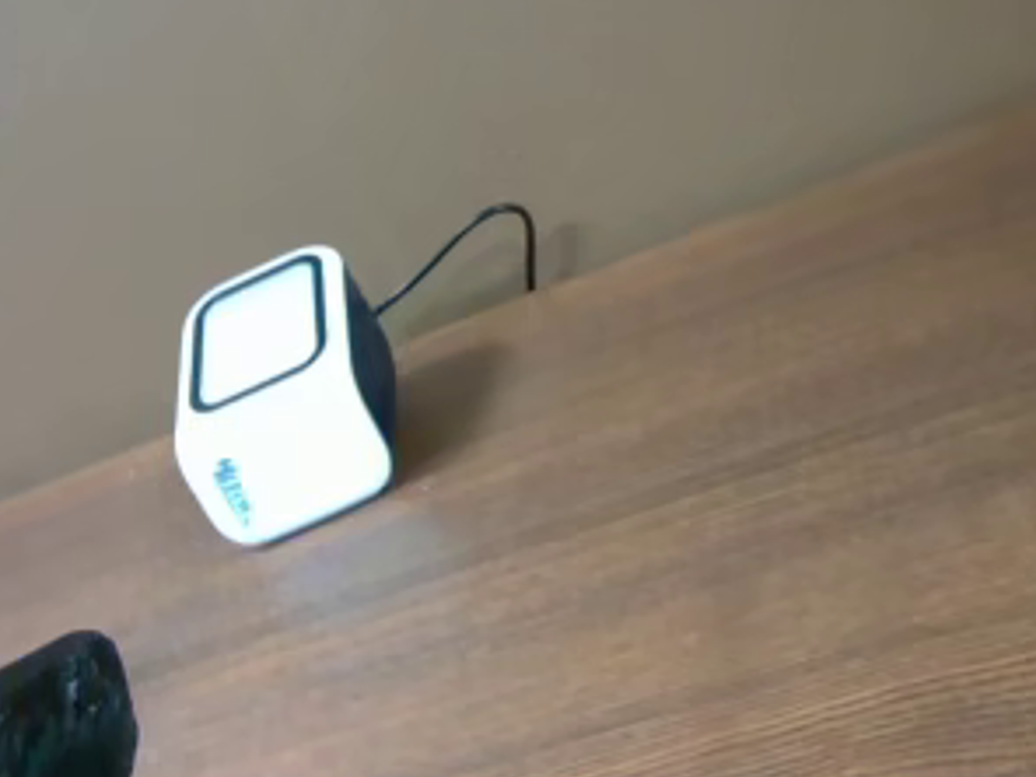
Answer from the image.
Which side should I shove the rounded white scanner from, right or left, so it slides out of the frame across the more distant side edge? -> Left
If this photo were placed immediately to the left of another photo, would the rounded white scanner be closer to the join than to this photo's outer edge? -> No
